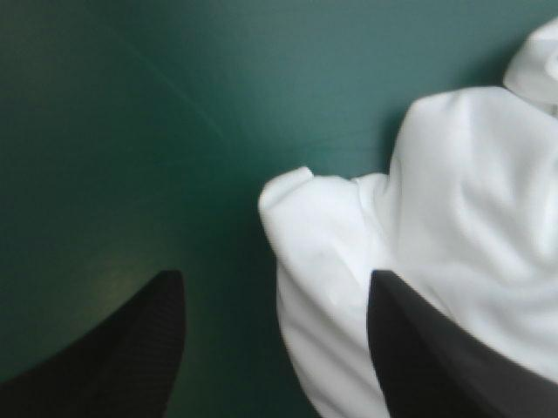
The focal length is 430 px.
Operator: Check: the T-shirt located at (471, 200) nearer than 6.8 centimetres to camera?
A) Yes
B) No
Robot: B
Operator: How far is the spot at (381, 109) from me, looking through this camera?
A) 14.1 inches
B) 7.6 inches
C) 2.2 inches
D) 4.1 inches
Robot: B
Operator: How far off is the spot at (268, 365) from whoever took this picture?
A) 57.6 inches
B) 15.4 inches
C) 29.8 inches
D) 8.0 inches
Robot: D
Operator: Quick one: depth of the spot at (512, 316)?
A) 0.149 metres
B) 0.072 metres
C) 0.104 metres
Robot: A
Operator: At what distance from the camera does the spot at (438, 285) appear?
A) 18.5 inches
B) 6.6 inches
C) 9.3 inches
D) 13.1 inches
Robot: B
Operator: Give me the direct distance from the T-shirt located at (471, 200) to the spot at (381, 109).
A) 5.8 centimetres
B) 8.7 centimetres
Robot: A
